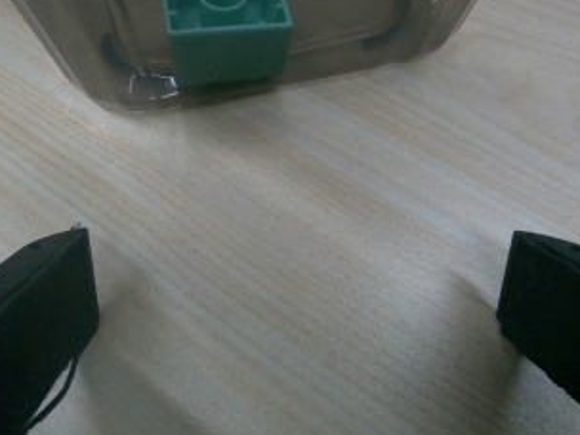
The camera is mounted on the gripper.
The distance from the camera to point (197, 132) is 11.9 cm.
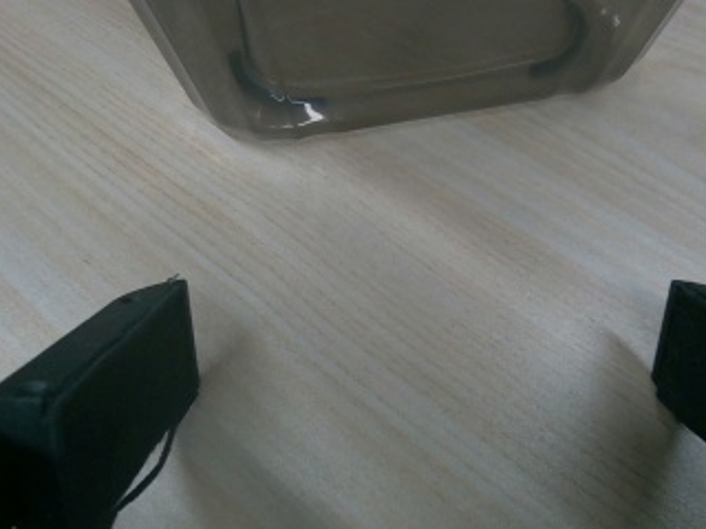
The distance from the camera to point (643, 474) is 8.6 cm.
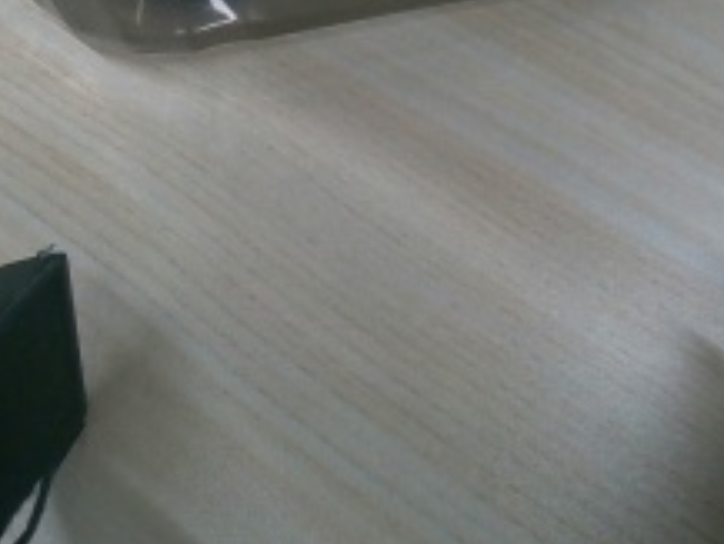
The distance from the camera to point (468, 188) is 11.3 cm.
